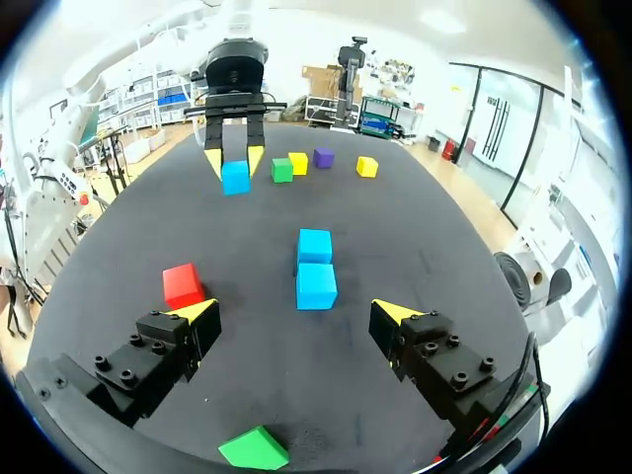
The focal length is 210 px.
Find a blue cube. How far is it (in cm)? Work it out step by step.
Location: (317, 290)
Edge pixels: (296, 286), (336, 286)
Apparent size = 336 - 296 = 40 px
Real size ≈ 3.1 cm
Depth = focal length × real size / apparent size = 210 × 3.1 / 40 = 16.3 cm
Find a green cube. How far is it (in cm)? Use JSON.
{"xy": [281, 165], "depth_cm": 31.7}
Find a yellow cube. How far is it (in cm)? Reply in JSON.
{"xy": [367, 165], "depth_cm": 37.1}
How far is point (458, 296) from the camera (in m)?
0.189
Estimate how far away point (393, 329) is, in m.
0.075
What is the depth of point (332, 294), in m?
0.159
